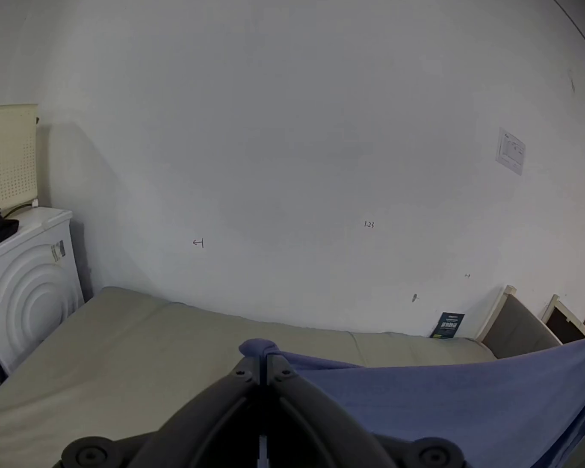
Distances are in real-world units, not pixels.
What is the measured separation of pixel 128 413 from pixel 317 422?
68.7cm

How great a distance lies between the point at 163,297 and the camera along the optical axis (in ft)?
3.28

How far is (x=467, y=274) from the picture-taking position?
0.99 metres

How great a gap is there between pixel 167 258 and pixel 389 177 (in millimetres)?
950

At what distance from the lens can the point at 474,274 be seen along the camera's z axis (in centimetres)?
99.2

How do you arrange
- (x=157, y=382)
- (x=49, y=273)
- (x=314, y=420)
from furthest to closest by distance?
1. (x=49, y=273)
2. (x=157, y=382)
3. (x=314, y=420)

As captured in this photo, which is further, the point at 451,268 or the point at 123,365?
the point at 451,268

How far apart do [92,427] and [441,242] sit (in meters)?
1.36

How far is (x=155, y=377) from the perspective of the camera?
55.4 centimetres

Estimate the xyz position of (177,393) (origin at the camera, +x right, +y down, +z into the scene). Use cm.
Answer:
(-31.4, 44.7, 52.9)

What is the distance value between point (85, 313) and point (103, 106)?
86.6cm

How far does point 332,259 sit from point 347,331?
14.43 inches

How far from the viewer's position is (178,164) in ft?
2.71

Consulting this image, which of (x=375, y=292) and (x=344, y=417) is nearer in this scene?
(x=344, y=417)

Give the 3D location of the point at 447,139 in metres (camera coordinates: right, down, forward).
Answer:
(0.624, -0.381, 0.807)

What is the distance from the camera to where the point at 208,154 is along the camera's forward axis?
0.82 meters

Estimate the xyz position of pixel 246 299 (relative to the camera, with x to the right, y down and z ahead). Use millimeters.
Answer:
(-196, 279, 998)

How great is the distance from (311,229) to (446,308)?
2.688 ft

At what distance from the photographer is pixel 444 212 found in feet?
2.94

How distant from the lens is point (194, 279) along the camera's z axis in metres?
0.97

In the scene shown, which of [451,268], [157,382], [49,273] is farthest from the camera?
[451,268]

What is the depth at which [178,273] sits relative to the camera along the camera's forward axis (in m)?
0.96
